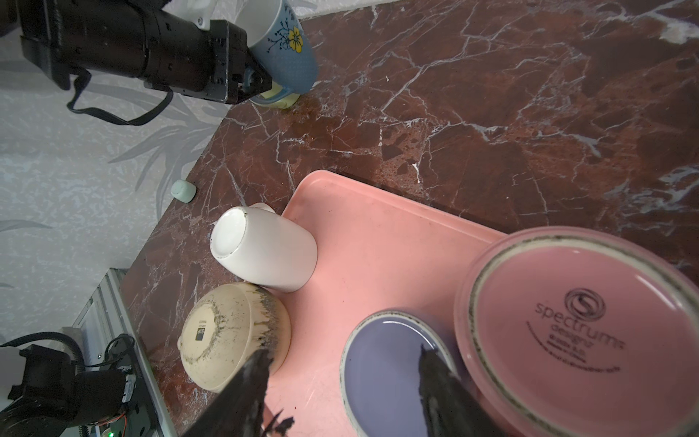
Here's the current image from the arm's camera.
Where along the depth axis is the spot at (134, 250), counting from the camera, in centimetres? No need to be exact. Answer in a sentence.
In camera coordinates, the spot at (134, 250) has a depth of 61 centimetres.
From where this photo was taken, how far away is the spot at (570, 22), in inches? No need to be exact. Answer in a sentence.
In this image, the depth of the spot at (570, 22) is roughly 11 inches.
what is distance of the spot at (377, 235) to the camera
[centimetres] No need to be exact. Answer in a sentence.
In camera coordinates, the spot at (377, 235) has a depth of 28 centimetres.
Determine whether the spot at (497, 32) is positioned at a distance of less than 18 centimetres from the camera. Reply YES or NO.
NO
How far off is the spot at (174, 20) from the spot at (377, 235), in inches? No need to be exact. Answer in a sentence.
The direct distance between the spot at (377, 235) and the spot at (174, 20) works out to 11 inches.
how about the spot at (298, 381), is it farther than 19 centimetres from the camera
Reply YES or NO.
YES
